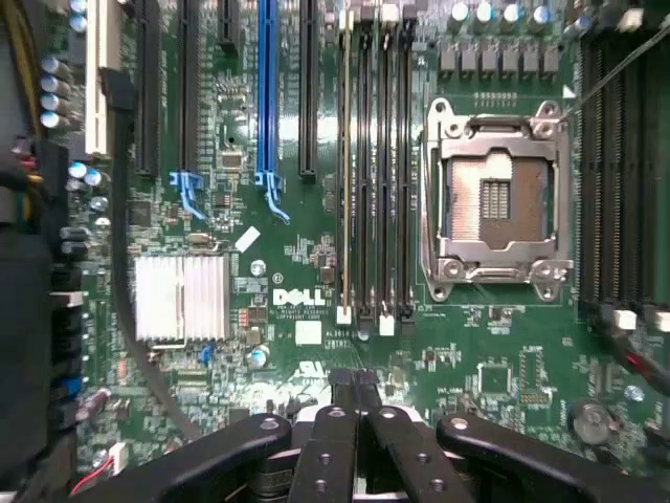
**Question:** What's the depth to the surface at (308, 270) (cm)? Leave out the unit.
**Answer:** 21.3

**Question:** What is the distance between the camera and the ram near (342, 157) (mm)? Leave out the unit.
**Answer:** 212

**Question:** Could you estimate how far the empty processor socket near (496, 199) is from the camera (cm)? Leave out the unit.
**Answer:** 21.1

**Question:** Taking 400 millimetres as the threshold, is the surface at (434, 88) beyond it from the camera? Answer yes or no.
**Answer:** no

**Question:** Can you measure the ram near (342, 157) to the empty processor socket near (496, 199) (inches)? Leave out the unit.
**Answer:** 3.2

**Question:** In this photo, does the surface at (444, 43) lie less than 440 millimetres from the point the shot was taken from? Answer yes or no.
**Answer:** yes

